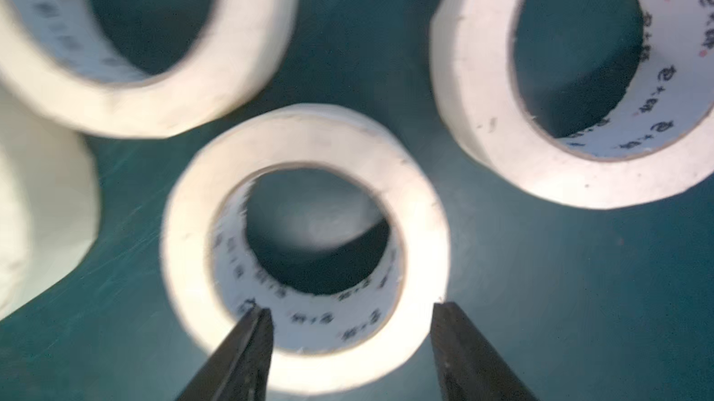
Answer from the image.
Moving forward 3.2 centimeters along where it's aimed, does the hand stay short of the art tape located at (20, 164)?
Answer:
yes
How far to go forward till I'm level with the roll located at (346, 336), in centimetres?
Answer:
2.5 centimeters
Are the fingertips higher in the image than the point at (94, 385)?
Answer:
yes
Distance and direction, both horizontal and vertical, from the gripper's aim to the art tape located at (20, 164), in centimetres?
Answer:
left by 13.0 centimeters; up by 3.3 centimeters
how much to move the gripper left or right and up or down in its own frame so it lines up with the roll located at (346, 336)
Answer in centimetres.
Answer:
right by 0.1 centimeters; down by 3.5 centimeters
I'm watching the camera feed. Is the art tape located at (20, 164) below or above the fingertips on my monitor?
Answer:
above
